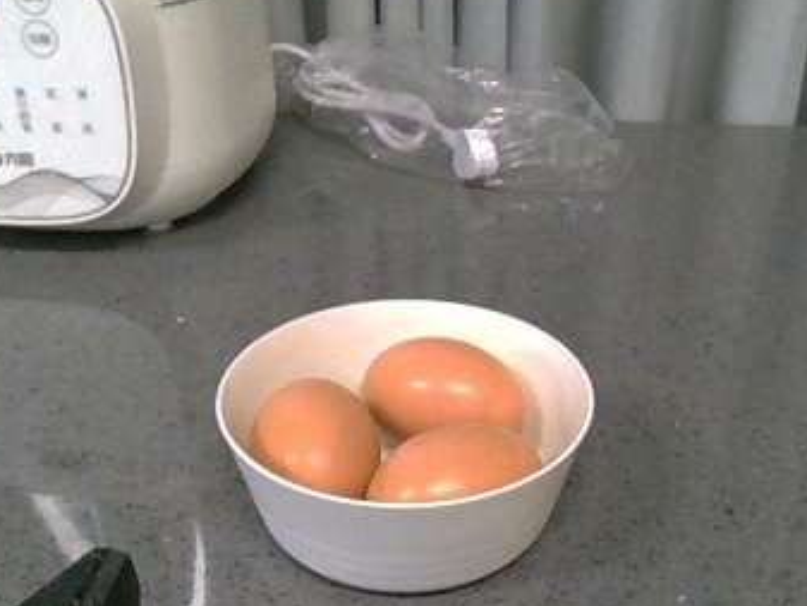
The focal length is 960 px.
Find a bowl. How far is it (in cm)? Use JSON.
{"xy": [422, 547], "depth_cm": 27.0}
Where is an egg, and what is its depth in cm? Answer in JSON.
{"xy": [312, 432], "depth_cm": 29.2}
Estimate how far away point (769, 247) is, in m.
0.519
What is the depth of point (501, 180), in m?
0.590
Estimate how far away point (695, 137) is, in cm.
69.1
